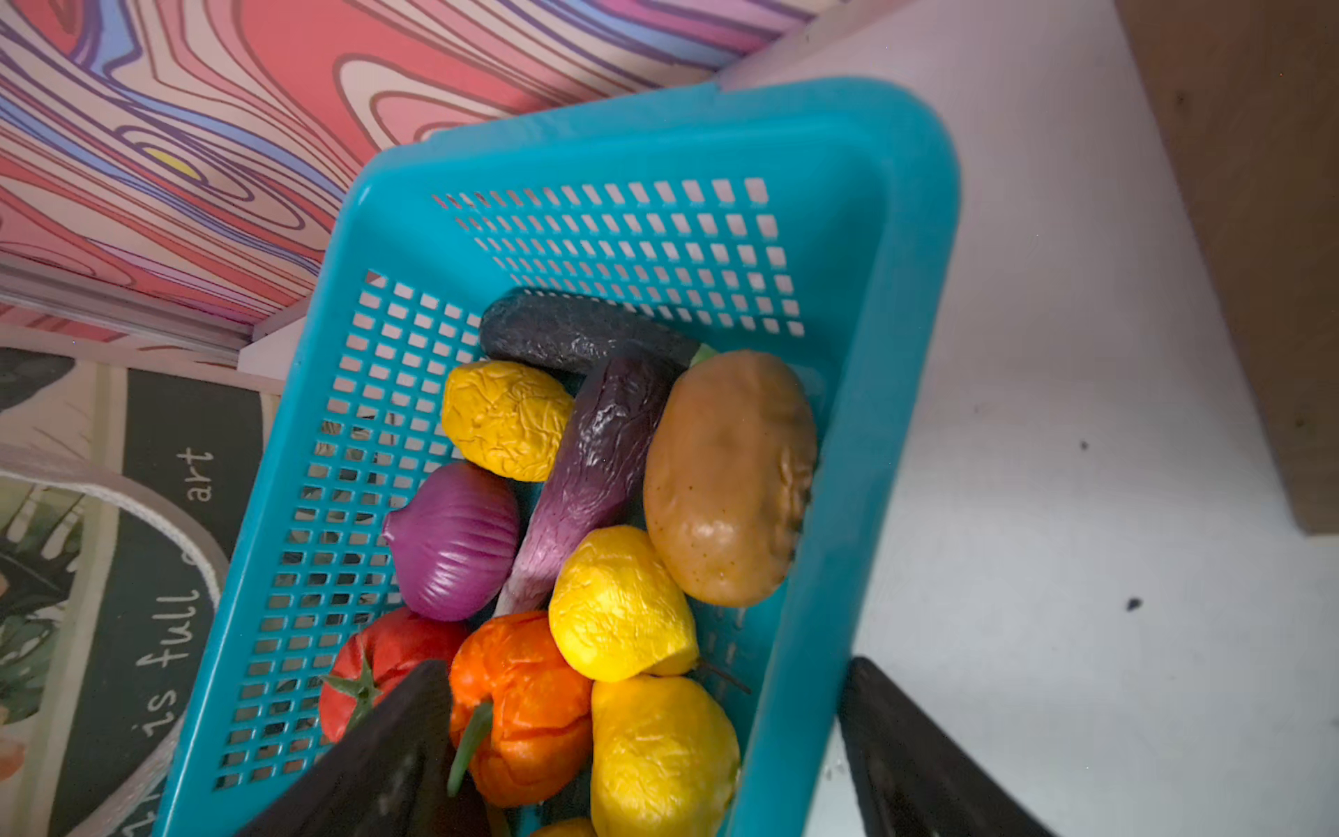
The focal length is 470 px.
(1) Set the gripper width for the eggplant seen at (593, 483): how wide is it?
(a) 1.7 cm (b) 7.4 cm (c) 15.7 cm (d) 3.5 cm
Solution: (d) 3.5 cm
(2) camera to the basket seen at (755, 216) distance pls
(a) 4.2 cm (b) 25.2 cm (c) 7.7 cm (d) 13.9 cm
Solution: (d) 13.9 cm
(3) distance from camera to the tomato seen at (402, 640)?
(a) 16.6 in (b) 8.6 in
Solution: (b) 8.6 in
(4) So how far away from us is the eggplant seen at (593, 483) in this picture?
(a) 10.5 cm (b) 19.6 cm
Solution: (b) 19.6 cm
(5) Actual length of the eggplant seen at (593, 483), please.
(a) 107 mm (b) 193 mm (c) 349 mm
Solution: (a) 107 mm
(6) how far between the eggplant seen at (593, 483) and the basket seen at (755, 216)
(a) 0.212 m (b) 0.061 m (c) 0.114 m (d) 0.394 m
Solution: (c) 0.114 m
